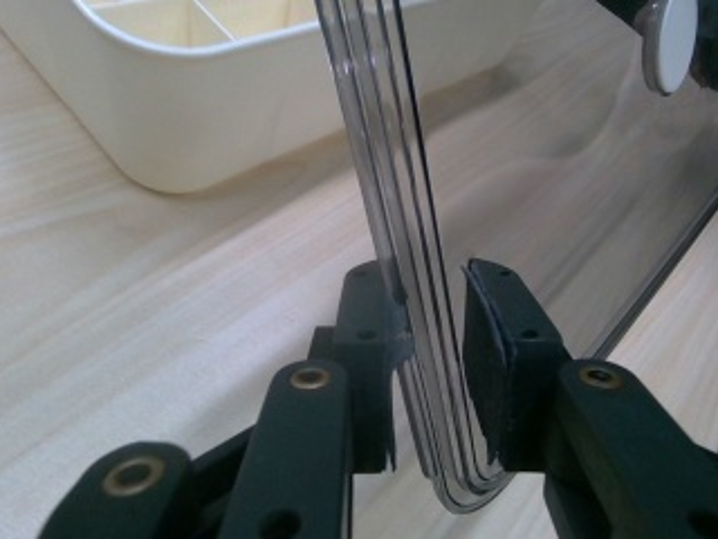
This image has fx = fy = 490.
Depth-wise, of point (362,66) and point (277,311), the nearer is point (362,66).
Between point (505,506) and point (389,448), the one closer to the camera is point (389,448).
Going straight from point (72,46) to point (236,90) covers 5.5 centimetres.
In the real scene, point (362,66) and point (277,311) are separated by 13.6 centimetres, point to point.
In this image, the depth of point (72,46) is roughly 16.7 centimetres.
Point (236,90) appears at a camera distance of 17.4 centimetres.
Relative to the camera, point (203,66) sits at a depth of 15.3 centimetres.
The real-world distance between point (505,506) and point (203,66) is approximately 18.8 centimetres.
